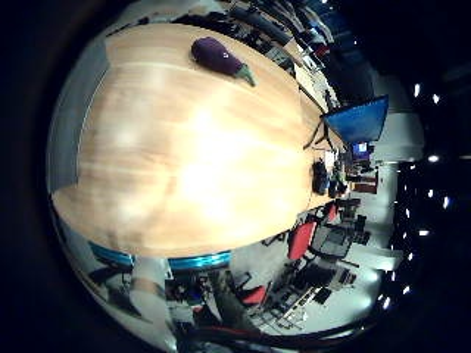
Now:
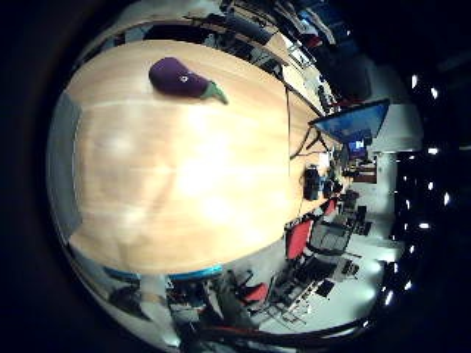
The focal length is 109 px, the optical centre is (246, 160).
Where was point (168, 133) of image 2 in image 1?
[202, 98]
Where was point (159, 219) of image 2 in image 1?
[176, 183]
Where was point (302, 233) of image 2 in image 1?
[305, 234]
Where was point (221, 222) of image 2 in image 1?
[241, 195]
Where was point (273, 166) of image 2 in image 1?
[289, 149]
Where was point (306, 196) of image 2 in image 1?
[315, 188]
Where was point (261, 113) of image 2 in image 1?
[280, 101]
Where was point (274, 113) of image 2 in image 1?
[290, 104]
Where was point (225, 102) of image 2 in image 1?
[253, 84]
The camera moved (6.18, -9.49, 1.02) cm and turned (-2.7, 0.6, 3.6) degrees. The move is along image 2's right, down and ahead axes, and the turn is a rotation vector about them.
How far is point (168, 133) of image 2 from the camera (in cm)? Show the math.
Match in image 1: (202, 98)
Lens distortion: too large to triangulate
Depth ≈ 22.0 cm
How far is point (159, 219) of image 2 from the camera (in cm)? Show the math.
Match in image 1: (176, 183)
Lens distortion: too large to triangulate
Depth ≈ 19.7 cm
